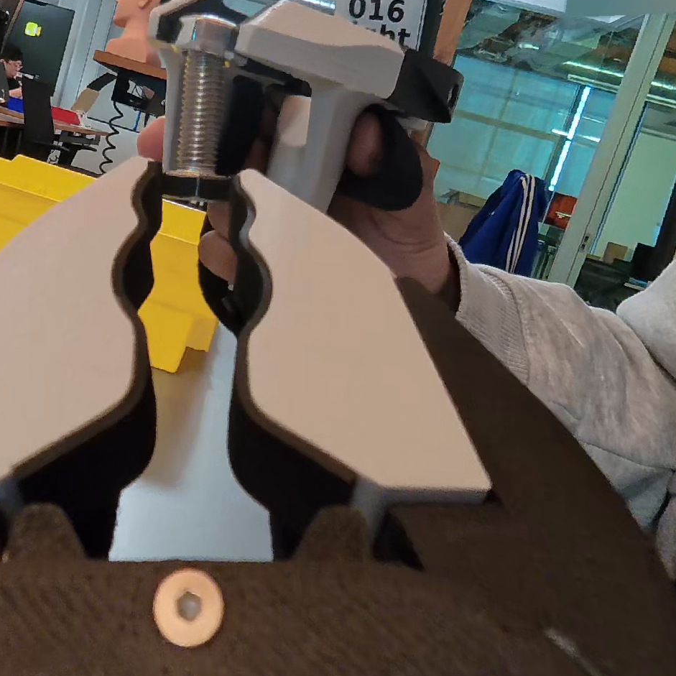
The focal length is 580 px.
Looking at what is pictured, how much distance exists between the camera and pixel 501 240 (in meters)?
2.171

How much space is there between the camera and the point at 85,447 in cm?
6.7

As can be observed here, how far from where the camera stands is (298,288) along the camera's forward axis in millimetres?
92

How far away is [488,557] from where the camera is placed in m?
0.068

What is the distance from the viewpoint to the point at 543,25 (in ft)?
16.601

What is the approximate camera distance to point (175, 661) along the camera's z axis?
2.03 inches

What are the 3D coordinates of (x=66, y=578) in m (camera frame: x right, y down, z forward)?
(-0.025, 0.021, 0.053)

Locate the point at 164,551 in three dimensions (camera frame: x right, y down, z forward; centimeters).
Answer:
(-7.9, 9.0, 26.5)

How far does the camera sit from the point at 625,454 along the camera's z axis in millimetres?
357

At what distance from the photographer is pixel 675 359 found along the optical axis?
369 mm

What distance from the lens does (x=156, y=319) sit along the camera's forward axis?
41.4 cm
